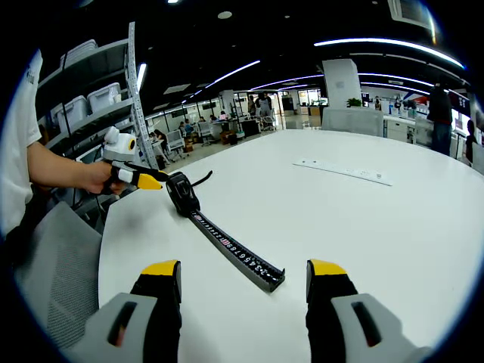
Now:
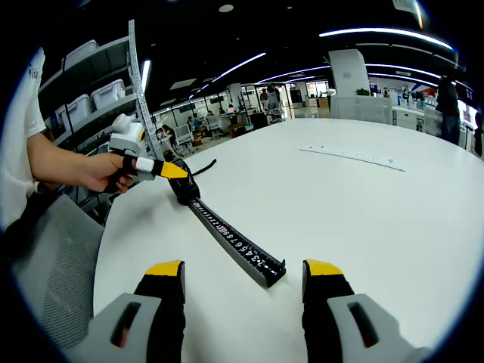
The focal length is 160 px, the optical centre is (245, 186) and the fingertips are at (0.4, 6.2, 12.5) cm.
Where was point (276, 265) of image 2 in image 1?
[277, 273]
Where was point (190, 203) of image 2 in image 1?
[191, 215]
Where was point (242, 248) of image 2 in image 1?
[245, 259]
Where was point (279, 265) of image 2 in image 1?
[279, 273]
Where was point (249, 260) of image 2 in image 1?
[253, 269]
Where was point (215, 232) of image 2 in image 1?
[218, 244]
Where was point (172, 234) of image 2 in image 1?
[174, 244]
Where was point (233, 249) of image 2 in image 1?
[237, 260]
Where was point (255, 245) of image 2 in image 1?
[258, 256]
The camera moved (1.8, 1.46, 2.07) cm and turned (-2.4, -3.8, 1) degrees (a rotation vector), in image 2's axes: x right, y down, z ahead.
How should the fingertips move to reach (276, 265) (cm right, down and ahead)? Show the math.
In image 1: (277, 273)
Lens distortion: too large to triangulate
Estimated depth ≈ 13.6 cm
Right of the camera ≈ 3.0 cm
Down from the camera ≈ 7.4 cm
From the fingertips = (right, down, depth) - fingertips = (3.0, 7.4, 13.6) - (0.4, 6.2, 12.5) = (2.6, 1.2, 1.1) cm
If I closed now, would that point be between the fingertips? maybe
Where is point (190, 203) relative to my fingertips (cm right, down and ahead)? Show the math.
In image 1: (191, 215)
Lens distortion: small
Without the rotation = (191, 215) rotated by (2.4, 3.8, -1) degrees = (203, 208)
Disparity in x = 203 - 190 = 13 px
Pixels from centre = 203 - 245 = -42 px
Depth = (focal length * move right - pixels from centre * move ahead) / disparity = (160 * 1.8 - (-42) * 2.07) / 13 = (288 - (-86.94)) / 13 = 374.94 / 13 = 28.8 cm
Right of the camera ≈ -10.2 cm
Down from the camera ≈ 3.1 cm
From the fingertips = (right, down, depth) - fingertips = (-10.2, 3.1, 28.8) - (0.4, 6.2, 12.5) = (-10.6, -3.1, 16.3) cm
If I closed now, would that point be between the fingertips? no
